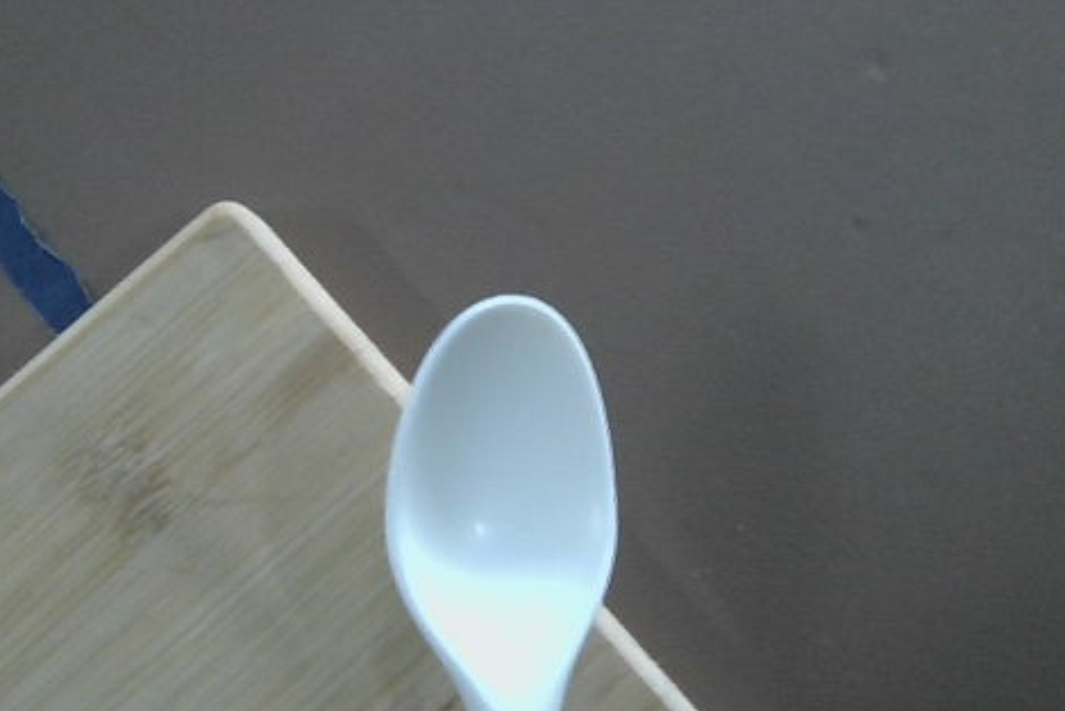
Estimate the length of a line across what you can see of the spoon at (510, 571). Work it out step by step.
Actual size ≈ 3.0 cm
Edge pixels: (393, 571), (609, 571)
Size in the image = 609 − 393 = 216 px
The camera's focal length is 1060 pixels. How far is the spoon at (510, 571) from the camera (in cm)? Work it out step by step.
Depth = focal length × actual size ÷ size in the image = 1060 × 3.0 ÷ 216 = 14.7 cm
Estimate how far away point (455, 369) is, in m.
0.154
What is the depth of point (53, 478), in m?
0.174
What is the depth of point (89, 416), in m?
0.174
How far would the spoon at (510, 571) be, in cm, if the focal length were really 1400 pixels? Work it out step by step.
Depth = focal length × actual size ÷ size in the image = 1400 × 3.0 ÷ 216 = 19.4 cm
